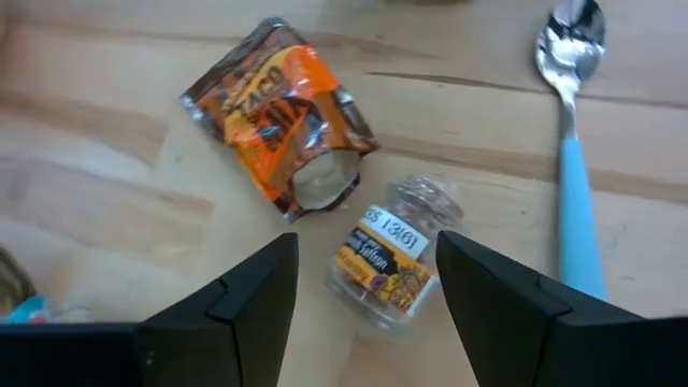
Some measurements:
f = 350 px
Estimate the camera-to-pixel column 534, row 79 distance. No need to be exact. 172 mm
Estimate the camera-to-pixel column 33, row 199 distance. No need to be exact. 227 mm
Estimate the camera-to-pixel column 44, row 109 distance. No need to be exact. 243 mm
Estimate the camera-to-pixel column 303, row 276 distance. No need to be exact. 176 mm
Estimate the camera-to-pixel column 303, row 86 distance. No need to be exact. 169 mm
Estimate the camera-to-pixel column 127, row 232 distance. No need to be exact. 205 mm
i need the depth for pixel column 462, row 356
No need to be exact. 152 mm
